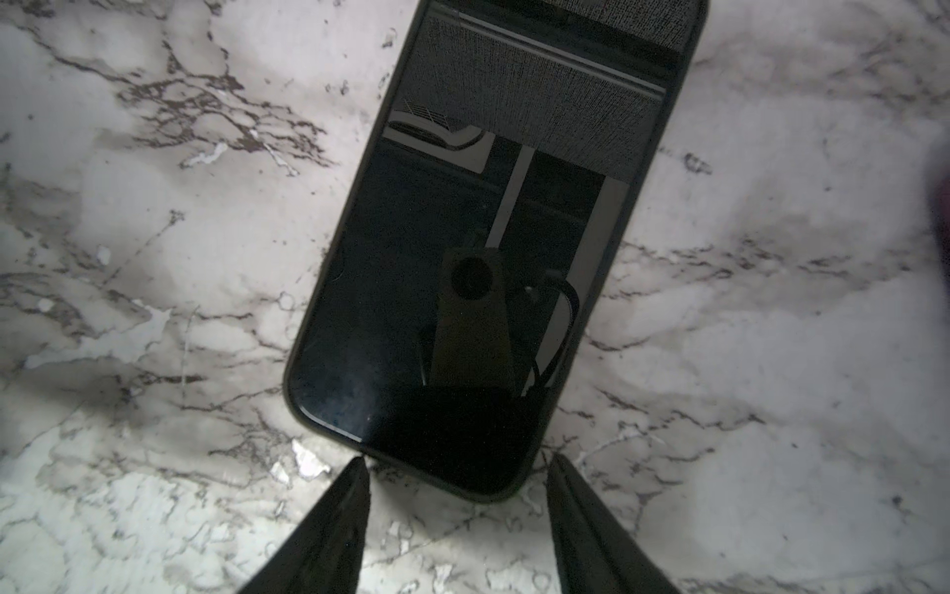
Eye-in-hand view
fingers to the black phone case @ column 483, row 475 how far About 1.0 centimeters.
